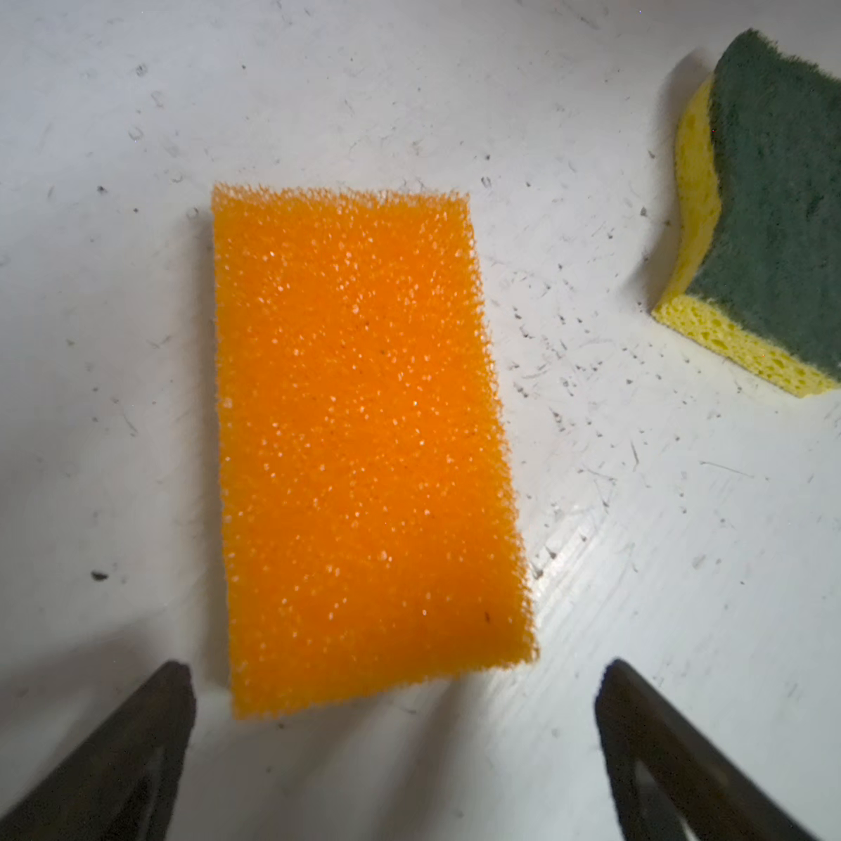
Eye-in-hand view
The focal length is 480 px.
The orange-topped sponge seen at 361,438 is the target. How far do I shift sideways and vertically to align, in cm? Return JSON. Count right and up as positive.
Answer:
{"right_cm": -1, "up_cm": 3}
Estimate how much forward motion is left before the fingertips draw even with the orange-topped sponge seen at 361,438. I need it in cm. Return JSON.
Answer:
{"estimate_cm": 4}
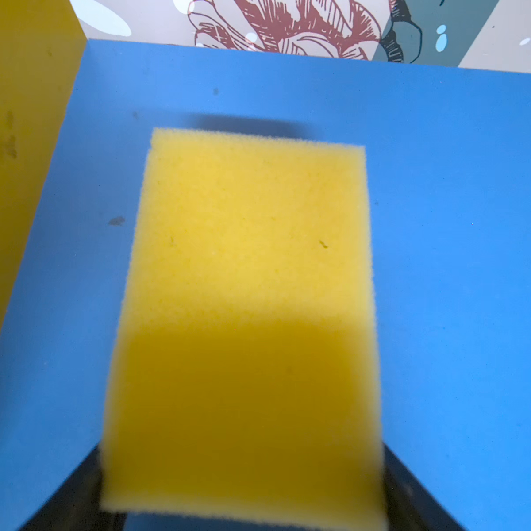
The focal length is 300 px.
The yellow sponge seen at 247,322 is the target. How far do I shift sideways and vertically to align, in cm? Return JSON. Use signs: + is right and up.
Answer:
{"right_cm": 0, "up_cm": 4}
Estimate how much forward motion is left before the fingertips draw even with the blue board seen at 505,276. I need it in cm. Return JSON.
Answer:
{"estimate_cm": 4}
